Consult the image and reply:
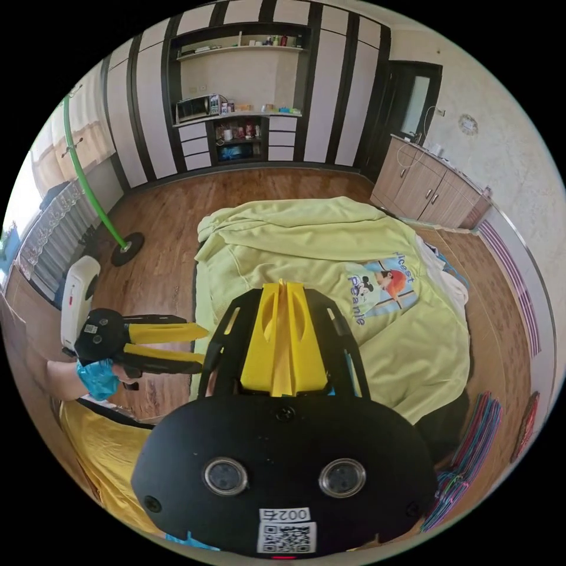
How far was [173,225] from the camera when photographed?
5.188 ft

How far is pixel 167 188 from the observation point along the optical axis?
213.1 cm

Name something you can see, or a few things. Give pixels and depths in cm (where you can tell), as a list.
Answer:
- pale green sweatshirt (329, 253): 44.2 cm
- shirt (107, 454)
- wooden cabinet (430, 183)

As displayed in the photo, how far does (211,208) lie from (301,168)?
1.821 metres

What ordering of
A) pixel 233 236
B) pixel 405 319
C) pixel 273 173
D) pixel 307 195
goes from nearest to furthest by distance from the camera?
pixel 405 319 → pixel 233 236 → pixel 307 195 → pixel 273 173

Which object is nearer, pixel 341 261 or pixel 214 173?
pixel 341 261

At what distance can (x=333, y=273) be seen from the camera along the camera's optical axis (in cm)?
40.5

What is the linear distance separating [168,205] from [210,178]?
2.792ft

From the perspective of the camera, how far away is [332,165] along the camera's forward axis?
2.544 meters

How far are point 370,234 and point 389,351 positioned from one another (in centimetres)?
35.1

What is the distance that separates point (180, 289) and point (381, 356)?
4.443 ft

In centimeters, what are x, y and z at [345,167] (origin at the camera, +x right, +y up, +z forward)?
(117.2, 227.3, 257.3)

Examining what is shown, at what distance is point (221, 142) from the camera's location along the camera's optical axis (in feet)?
6.511

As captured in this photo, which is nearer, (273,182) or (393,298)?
(393,298)

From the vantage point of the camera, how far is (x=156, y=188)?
2.185 m

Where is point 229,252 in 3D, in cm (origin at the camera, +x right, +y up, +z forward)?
(-14.6, 8.6, 41.4)

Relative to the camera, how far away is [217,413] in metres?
0.042

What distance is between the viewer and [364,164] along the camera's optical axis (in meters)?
2.487
